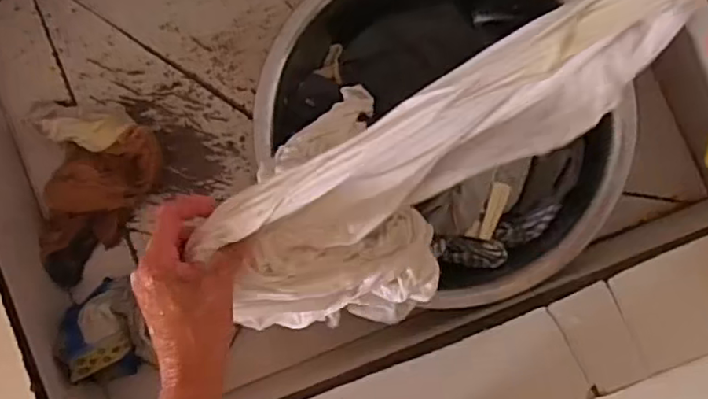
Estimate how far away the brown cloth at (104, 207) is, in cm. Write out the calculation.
Edges: (65, 102), (65, 290)
Physical span ≈ 20.6 cm
Span in pixels = 290 − 102 = 188 px
Focal length ≈ 620 px
Depth = focal length × physical span ÷ span in pixels = 620 × 20.6 ÷ 188 = 67.9 cm
